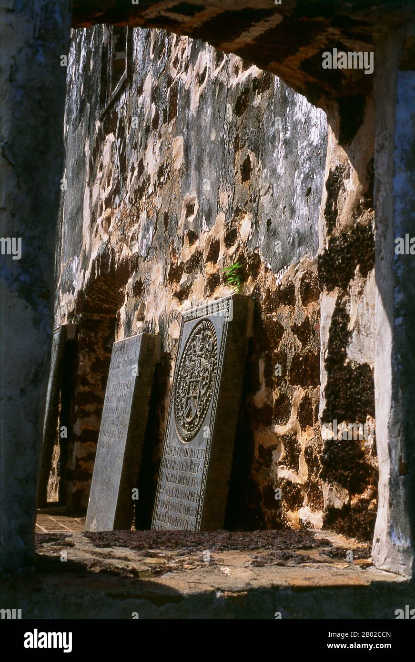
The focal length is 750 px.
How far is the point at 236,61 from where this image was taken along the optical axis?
3666 mm

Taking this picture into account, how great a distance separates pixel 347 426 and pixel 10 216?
1188 millimetres

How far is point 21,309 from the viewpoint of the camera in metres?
1.69

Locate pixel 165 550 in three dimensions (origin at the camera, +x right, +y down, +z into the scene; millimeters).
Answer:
(-122, 631, 2158)

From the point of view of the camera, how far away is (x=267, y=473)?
10.1 ft

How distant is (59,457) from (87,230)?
201 centimetres

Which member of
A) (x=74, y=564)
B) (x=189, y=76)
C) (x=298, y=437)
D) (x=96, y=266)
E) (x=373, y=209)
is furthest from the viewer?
(x=96, y=266)

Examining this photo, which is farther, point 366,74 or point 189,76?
point 189,76

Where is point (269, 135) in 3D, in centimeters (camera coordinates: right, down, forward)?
(28, -87, 332)

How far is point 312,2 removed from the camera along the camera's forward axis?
1972 mm

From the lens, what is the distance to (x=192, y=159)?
426cm

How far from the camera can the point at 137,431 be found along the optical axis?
14.1 feet

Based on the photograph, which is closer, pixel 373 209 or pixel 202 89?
pixel 373 209

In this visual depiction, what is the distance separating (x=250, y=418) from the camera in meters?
3.26

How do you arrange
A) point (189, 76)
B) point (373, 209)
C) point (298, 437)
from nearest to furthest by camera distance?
point (373, 209) → point (298, 437) → point (189, 76)

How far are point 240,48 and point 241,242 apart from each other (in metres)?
1.34

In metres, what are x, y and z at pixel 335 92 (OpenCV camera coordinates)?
(0.41, -0.76, 2.41)

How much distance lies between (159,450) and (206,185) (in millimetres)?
1505

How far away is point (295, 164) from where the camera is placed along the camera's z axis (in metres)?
3.08

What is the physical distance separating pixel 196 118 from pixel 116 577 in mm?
3043

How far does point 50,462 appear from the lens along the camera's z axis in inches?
250

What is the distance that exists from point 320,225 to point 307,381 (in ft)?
2.07

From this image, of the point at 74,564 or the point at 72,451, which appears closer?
the point at 74,564
